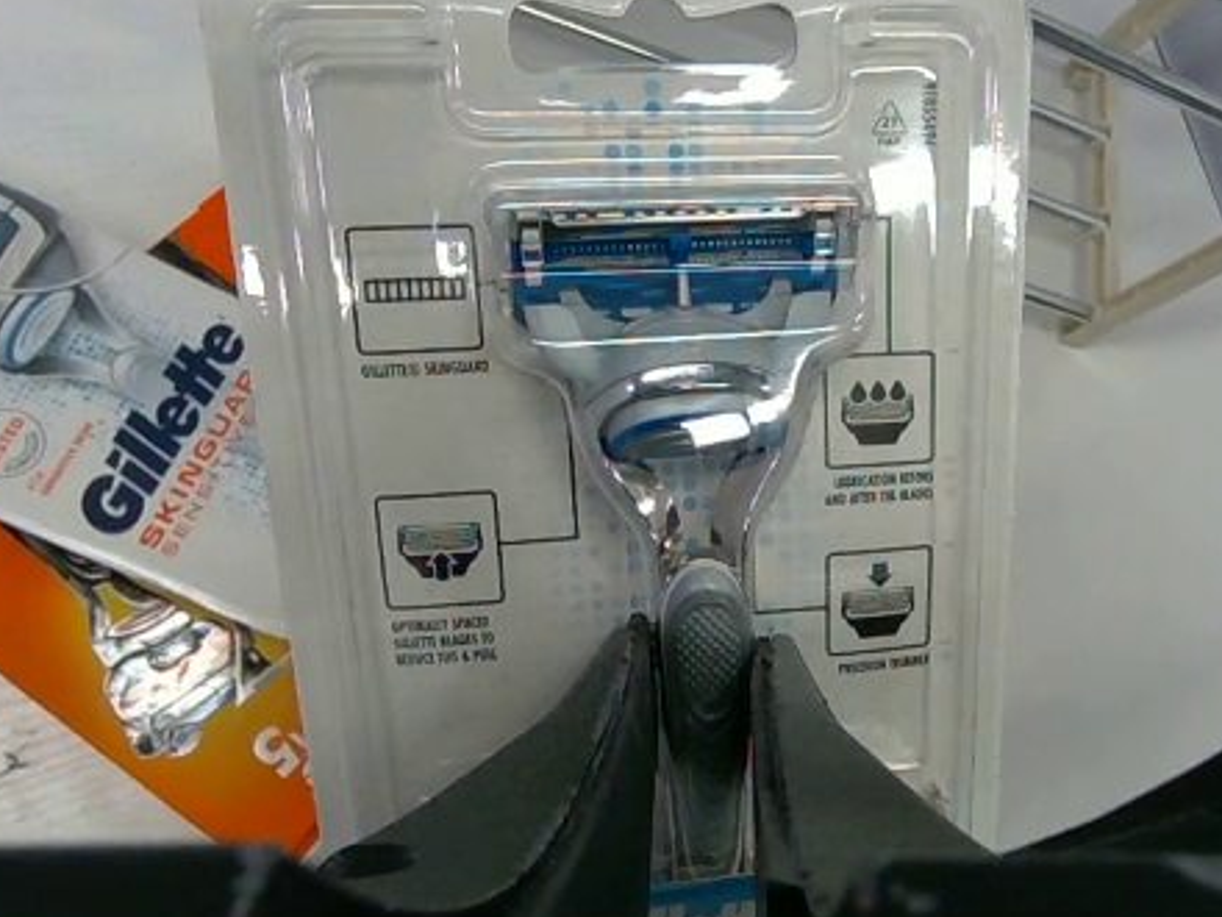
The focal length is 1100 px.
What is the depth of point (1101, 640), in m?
0.587
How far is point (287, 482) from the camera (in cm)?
13.8
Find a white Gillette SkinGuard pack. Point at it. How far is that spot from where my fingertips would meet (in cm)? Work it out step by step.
Where the fingertips would meet: at (715, 649), depth ≈ 14.9 cm
White Gillette SkinGuard pack: at (631, 259), depth ≈ 13.4 cm
Ahead = object depth - fingertip depth = 13.4 - 14.9 = -1.5 cm
Right of the fingertips ≈ -1.0 cm
Down from the fingertips ≈ -4.9 cm
Total distance = sqrt(ahead^2 + right^2 + down^2) = sqrt((-1.5)^2 + (-1.0)^2 + (-4.9)^2) = 5.2 cm
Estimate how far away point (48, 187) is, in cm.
41.8
